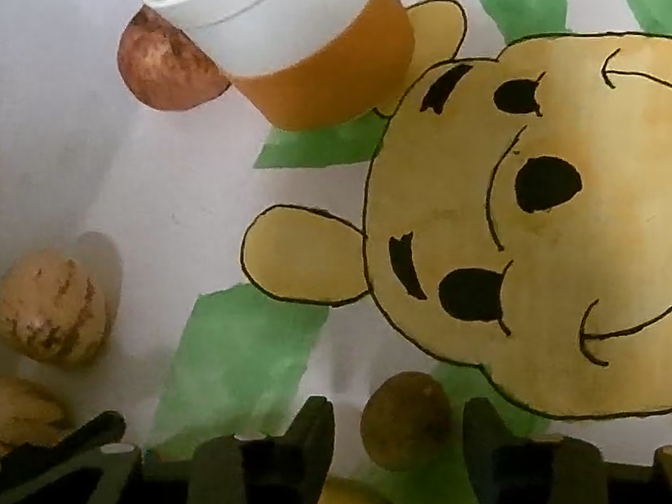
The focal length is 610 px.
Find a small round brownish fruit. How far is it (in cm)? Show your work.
Pixel: (406, 424)
Edge pixels: (406, 372), (406, 470)
Span in pixels = 470 - 372 = 98 px
True span: about 2.9 cm
Depth = focal length * true span / span in pixels = 610 * 2.9 / 98 = 18.1 cm
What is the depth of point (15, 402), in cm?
21.4
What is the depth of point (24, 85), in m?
0.259
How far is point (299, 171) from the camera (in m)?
0.256
